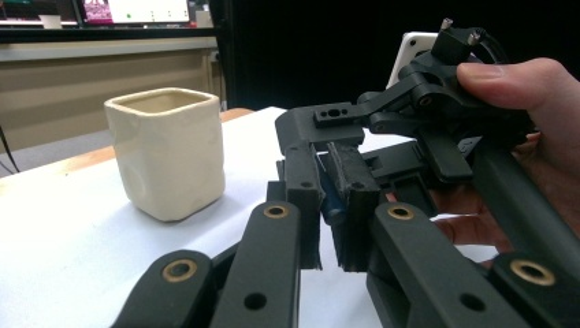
The cup near (166, 152) length? Round it. Answer: 14 centimeters
teleop here, will the cup near (166, 152) fit between the pads at 20 centimeters open? Answer: yep
hey which is further back, the counter near (62, 239) or the handle near (333, 205) Answer: the counter
Measure the handle near (333, 205) to the counter near (62, 239), straight line. Round it. Answer: 28 centimeters
